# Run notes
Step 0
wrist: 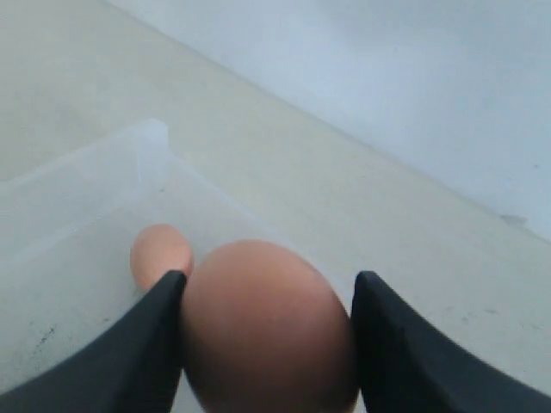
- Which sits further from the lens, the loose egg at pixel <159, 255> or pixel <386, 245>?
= pixel <386, 245>
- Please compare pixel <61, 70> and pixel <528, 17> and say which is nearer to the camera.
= pixel <528, 17>
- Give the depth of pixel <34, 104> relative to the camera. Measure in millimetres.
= 467
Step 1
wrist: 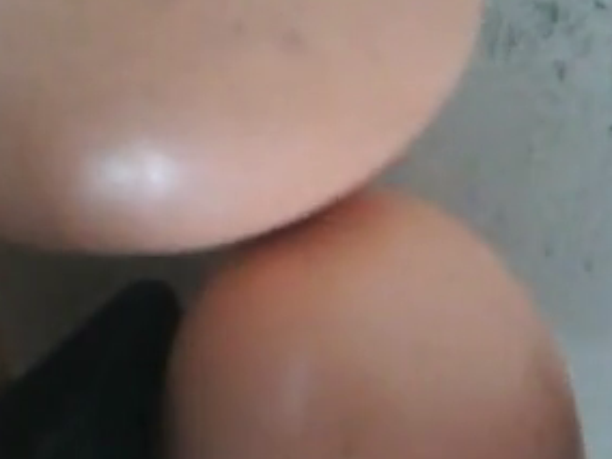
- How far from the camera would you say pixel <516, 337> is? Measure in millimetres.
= 97
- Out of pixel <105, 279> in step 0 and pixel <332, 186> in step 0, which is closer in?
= pixel <105, 279> in step 0
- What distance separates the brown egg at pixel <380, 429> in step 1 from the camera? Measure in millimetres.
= 90
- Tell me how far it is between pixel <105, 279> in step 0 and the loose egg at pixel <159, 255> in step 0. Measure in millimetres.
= 57
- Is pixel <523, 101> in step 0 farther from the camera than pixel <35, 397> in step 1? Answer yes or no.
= yes
